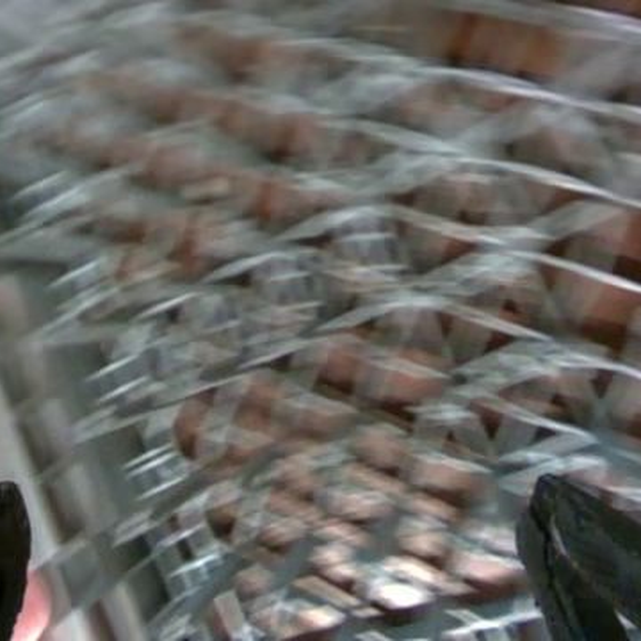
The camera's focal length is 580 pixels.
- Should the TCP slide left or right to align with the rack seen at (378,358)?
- right
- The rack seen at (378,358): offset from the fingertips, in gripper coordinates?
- right by 0.061 m, then down by 0.082 m, then forward by 0.210 m
